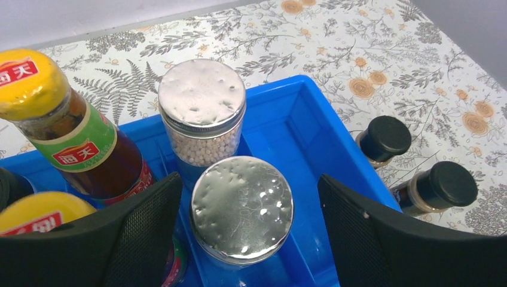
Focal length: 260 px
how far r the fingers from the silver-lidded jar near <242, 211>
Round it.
Estimated at 2 centimeters.

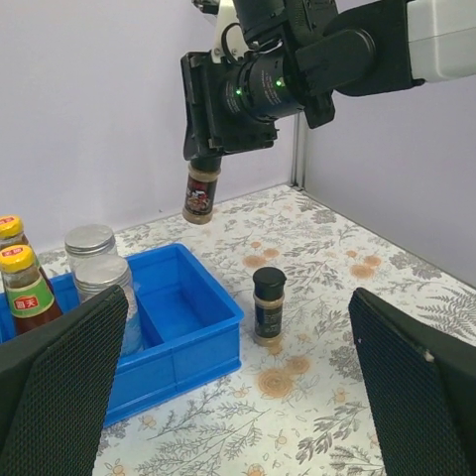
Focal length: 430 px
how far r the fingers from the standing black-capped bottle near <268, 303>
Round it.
Estimated at 39 centimeters.

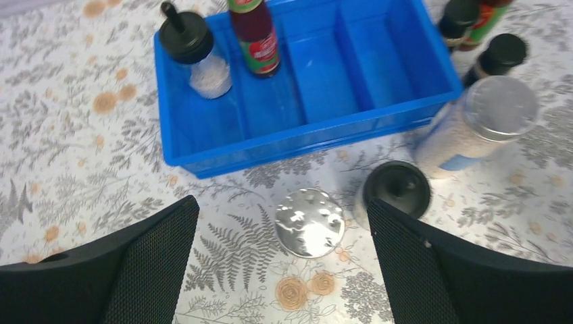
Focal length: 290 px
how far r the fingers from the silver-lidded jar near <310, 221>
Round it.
Estimated at 9 centimeters.

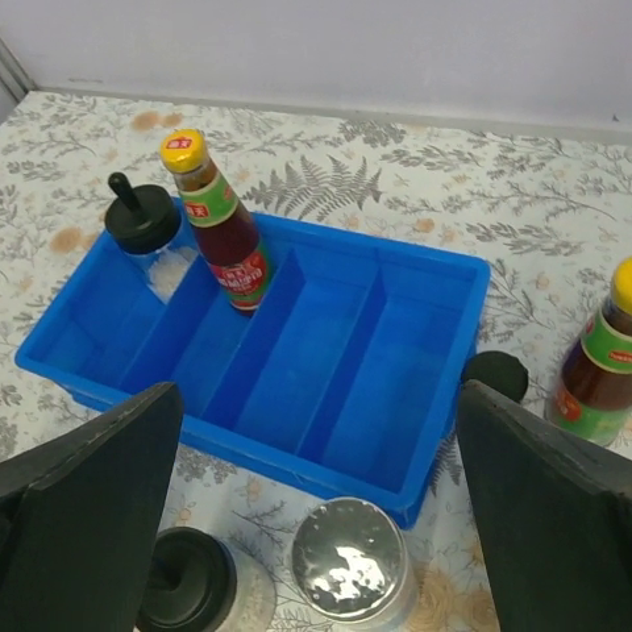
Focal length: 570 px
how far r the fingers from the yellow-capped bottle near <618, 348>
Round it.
Estimated at 23 centimeters.

